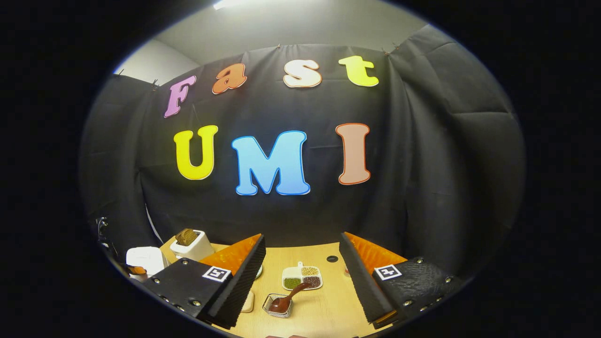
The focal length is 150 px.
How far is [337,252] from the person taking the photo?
0.603 metres

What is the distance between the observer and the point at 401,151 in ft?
1.889

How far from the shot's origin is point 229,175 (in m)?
0.640

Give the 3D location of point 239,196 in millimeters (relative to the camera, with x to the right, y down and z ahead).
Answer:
(-285, 132, 646)

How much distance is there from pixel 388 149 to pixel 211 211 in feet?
3.060

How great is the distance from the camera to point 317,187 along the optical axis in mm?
636

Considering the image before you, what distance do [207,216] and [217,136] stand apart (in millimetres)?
471

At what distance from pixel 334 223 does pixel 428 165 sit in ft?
1.707

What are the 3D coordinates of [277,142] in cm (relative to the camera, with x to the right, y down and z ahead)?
(-10.2, -13.7, 61.9)

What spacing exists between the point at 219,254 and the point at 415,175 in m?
0.708

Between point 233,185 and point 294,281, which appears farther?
point 233,185

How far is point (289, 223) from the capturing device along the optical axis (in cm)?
65.8

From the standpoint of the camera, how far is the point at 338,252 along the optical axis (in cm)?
60.2

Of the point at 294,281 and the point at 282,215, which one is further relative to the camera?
the point at 282,215

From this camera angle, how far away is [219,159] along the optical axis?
2.084ft

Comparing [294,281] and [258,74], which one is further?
[258,74]

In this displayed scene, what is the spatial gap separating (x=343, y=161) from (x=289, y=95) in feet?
1.389

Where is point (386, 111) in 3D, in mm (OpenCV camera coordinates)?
(417, -337, 600)

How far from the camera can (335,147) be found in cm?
62.0

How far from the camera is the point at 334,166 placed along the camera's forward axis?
0.627 metres

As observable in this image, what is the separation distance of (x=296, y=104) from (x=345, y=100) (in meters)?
0.230
